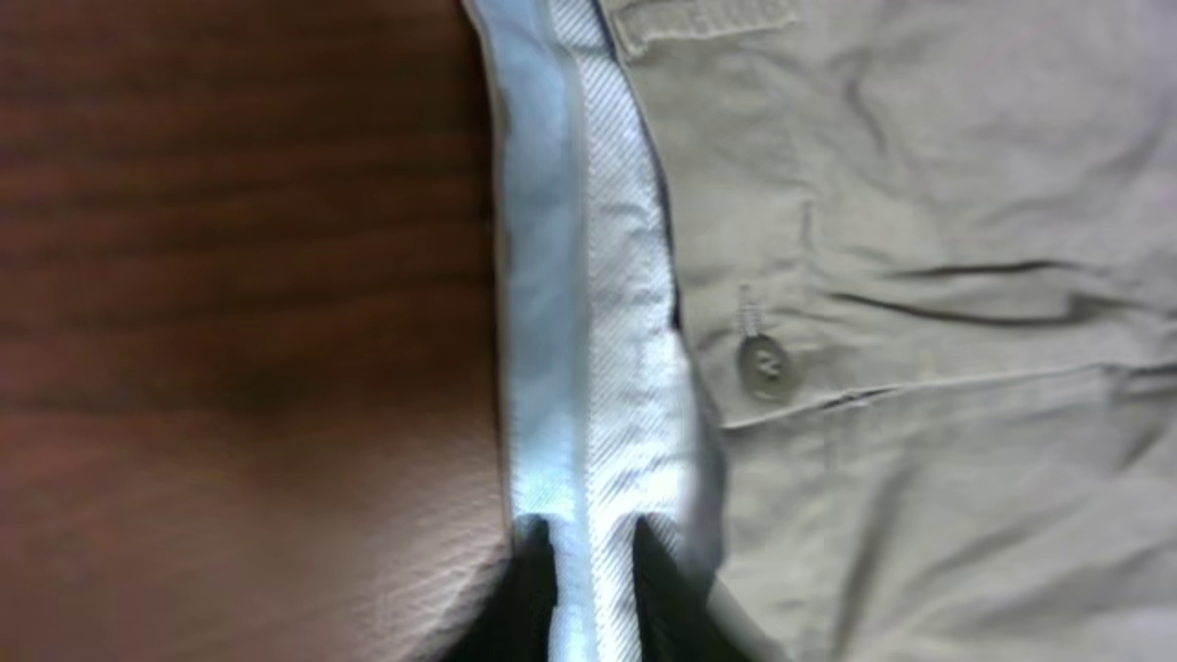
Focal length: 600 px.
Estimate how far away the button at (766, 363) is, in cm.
15.5
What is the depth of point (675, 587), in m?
0.067
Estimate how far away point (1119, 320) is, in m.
0.181
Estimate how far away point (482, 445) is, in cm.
14.0
